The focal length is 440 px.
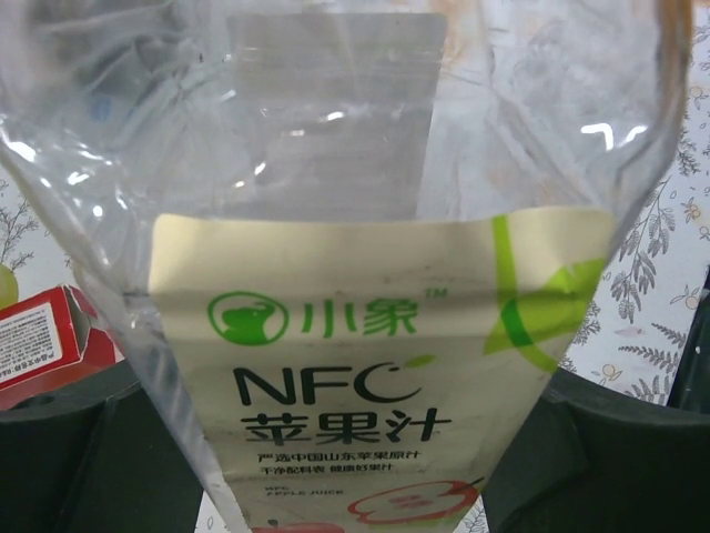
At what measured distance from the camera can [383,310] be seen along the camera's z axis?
6.0 cm

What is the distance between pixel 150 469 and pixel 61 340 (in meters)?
0.205

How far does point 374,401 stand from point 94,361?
25.3 cm

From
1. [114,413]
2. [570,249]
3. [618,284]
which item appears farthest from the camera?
[618,284]

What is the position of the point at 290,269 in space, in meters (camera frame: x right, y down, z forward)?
(-0.007, 0.000, 0.056)

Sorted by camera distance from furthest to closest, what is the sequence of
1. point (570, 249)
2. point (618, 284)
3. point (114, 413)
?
point (618, 284)
point (114, 413)
point (570, 249)

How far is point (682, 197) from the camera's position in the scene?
0.298 metres

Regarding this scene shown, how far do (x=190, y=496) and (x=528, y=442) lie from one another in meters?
0.085

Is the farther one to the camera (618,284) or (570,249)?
(618,284)

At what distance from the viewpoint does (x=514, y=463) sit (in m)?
0.096

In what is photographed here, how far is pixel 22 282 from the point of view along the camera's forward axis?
30.4cm

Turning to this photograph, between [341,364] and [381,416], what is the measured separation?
0.013m

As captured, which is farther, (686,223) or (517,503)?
(686,223)

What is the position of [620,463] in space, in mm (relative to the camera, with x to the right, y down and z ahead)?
(42, 30, 66)

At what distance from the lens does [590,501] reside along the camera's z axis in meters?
0.075

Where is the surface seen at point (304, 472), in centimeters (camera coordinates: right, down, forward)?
(-0.8, 3.8, 8.1)

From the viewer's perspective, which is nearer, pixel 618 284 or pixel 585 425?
pixel 585 425

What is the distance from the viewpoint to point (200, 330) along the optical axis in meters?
0.062

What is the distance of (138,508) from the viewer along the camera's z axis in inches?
3.41

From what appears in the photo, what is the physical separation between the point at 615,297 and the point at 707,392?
78 millimetres

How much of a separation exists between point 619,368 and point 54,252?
0.390 metres

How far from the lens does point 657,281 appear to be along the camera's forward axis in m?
0.284

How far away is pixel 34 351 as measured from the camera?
0.825ft
